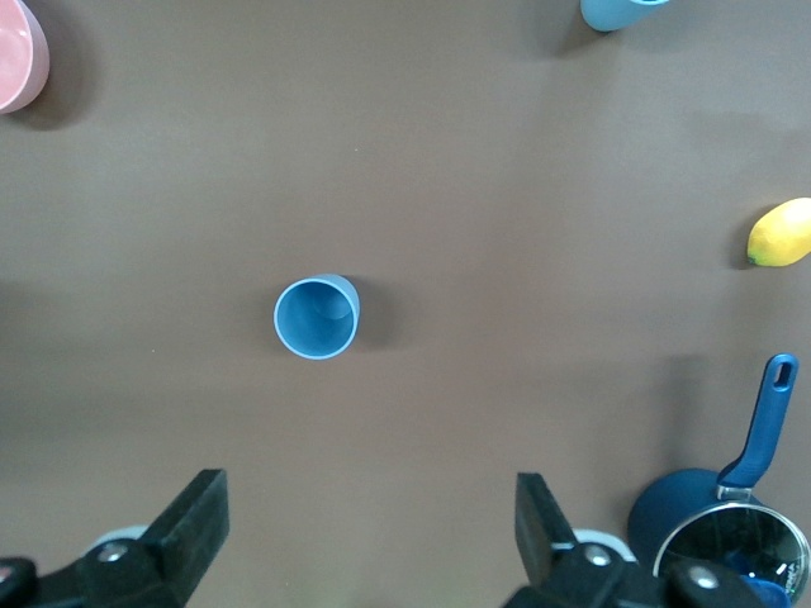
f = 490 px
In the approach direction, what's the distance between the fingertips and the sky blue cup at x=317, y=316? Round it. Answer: That'd be 16 inches.
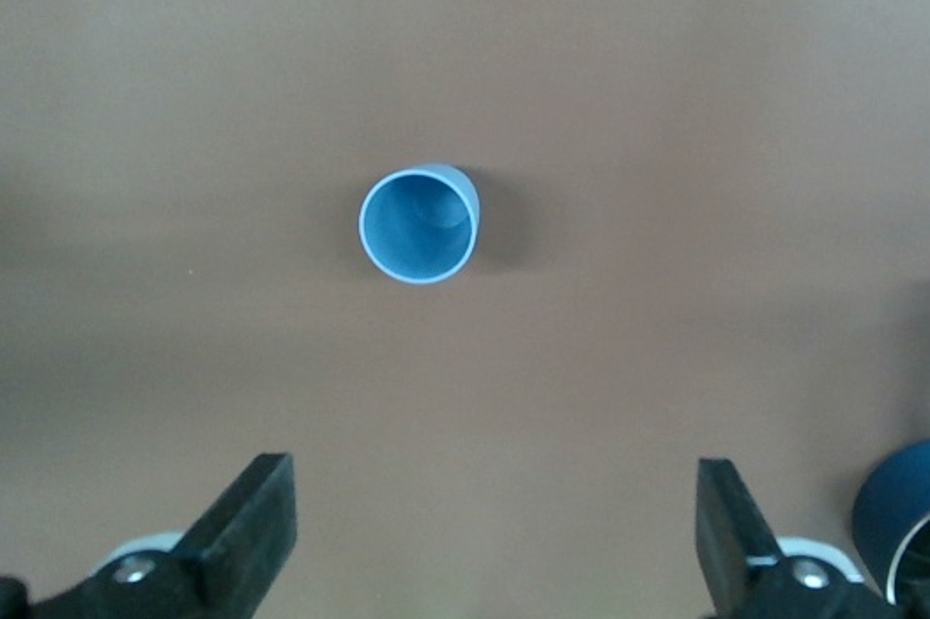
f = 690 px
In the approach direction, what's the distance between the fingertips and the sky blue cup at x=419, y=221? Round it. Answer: That'd be 16 inches.
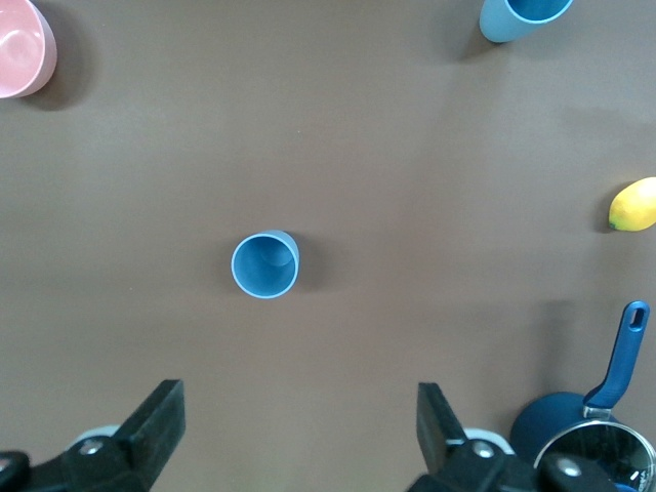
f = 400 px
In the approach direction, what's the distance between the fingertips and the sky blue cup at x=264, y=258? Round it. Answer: That'd be 16 inches.
